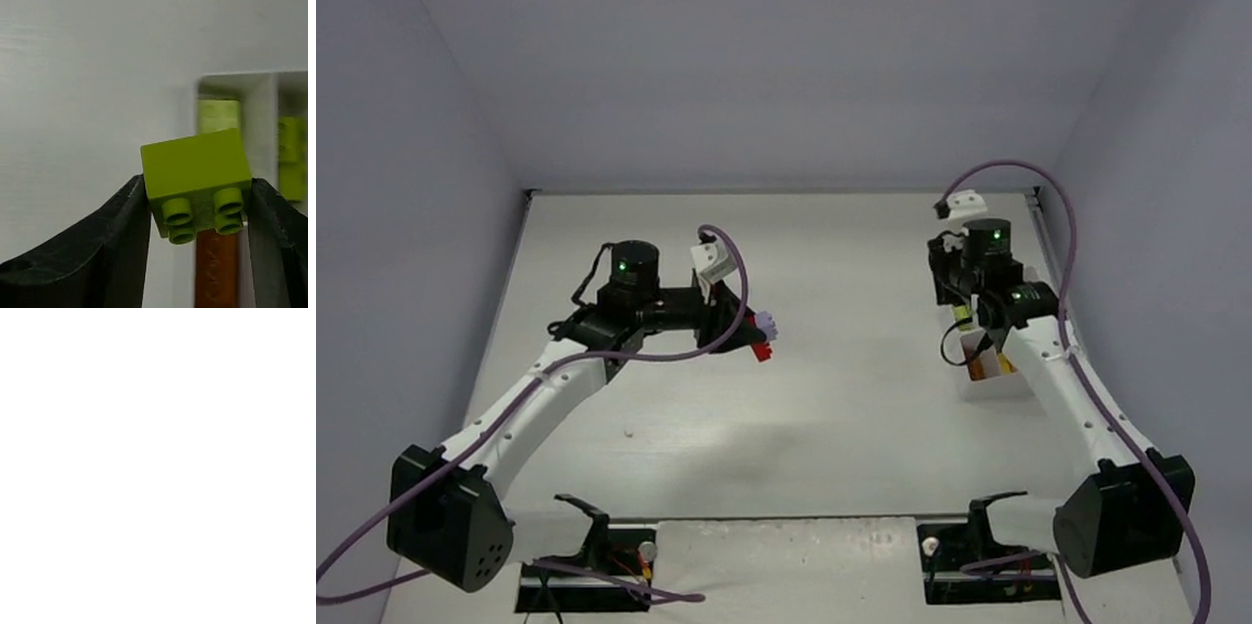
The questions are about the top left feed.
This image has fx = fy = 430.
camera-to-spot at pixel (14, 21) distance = 13.1 inches
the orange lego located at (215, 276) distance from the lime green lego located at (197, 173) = 8.5 inches
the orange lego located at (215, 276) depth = 12.8 inches
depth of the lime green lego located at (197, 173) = 5.1 inches
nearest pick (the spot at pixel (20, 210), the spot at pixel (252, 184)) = the spot at pixel (252, 184)
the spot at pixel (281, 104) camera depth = 13.1 inches
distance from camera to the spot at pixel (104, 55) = 13.4 inches
